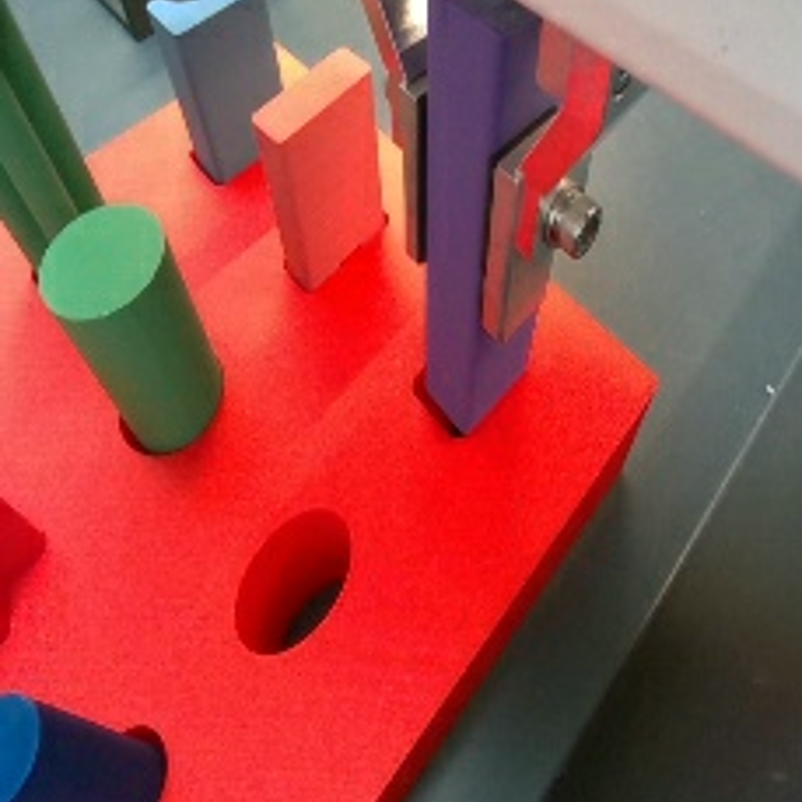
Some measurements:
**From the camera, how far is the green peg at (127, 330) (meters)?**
0.143 meters

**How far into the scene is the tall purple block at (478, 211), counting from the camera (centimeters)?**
12.6 centimeters

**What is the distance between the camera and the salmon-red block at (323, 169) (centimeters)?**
18.2 centimeters

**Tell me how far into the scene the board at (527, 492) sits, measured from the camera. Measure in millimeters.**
171 millimeters

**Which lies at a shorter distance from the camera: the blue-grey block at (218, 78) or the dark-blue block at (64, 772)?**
the dark-blue block

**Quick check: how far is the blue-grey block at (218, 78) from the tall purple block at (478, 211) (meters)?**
0.138 meters

